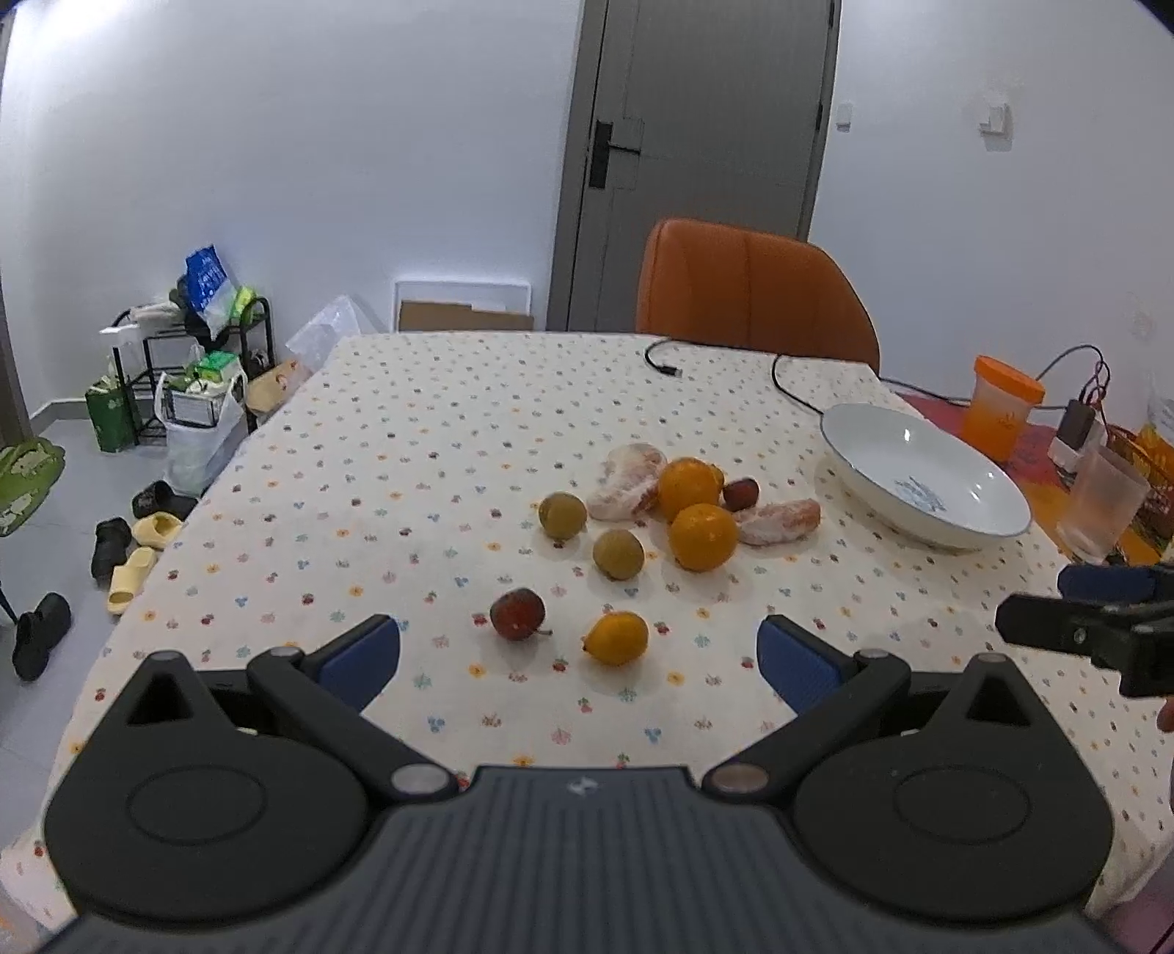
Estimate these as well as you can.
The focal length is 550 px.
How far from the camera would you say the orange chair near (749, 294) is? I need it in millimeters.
about 817 millimeters
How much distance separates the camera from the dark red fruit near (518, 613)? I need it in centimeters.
about 23.9 centimeters
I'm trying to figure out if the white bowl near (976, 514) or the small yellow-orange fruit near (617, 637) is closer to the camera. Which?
the small yellow-orange fruit
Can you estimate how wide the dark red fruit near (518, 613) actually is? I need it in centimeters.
about 2.5 centimeters
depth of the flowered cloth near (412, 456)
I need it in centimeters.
about 37.7 centimeters
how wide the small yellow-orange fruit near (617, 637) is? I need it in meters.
about 0.030 meters
